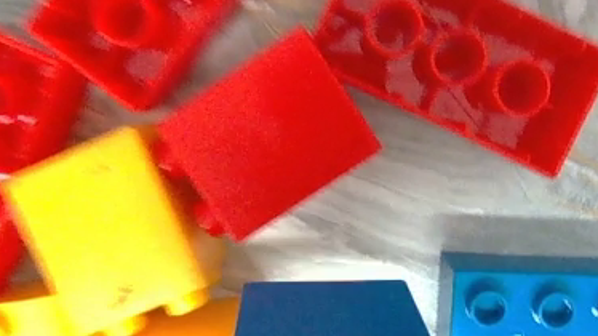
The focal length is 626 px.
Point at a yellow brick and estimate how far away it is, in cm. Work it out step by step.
Location: (109, 228)
Opposite edges: (75, 145), (152, 310)
Span in the image = √((152 − 75)² + (310 − 145)²) = 182 px
Actual span ≈ 3.9 cm
Depth = focal length × actual span / span in the image = 626 × 3.9 / 182 = 13.4 cm
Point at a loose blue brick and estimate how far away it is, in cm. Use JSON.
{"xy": [544, 323], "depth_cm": 14.6}
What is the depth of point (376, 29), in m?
0.146
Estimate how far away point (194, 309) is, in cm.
15.5
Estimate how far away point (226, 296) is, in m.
0.168
